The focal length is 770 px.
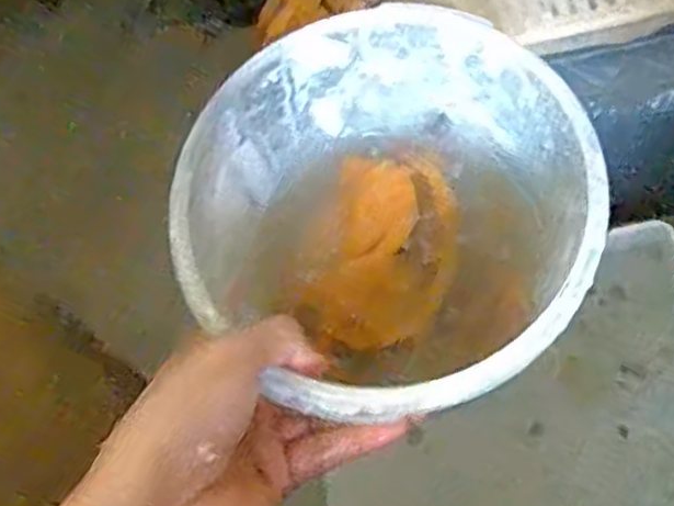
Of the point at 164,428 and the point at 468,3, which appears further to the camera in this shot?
the point at 468,3

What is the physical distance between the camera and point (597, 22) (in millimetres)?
627

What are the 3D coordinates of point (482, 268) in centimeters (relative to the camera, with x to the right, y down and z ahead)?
(8.9, 0.9, 46.3)

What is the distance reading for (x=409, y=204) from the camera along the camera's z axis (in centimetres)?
48.1

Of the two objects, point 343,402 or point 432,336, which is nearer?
point 343,402

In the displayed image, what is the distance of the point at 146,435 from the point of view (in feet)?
0.952

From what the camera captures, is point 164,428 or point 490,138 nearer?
point 164,428

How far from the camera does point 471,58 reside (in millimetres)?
416

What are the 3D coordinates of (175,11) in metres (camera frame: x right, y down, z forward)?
(-0.216, -0.327, 1.059)

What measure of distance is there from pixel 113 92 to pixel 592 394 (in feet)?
2.461

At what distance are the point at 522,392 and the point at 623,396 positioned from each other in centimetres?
9.1

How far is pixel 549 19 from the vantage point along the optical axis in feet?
2.085

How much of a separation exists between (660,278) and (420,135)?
330 millimetres

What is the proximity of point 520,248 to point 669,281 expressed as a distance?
0.978ft

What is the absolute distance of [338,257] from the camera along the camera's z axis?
1.541 ft

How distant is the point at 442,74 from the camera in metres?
0.439

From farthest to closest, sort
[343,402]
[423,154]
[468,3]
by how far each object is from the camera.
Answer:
1. [468,3]
2. [423,154]
3. [343,402]

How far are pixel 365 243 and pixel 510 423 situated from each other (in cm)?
29.4

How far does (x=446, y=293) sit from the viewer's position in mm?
461

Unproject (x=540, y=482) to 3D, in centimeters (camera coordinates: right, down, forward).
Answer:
(18.1, 20.3, 66.8)

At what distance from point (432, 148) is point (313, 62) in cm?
10.6

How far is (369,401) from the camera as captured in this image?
33.9 centimetres

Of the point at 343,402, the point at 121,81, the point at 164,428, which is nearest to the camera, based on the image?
the point at 164,428
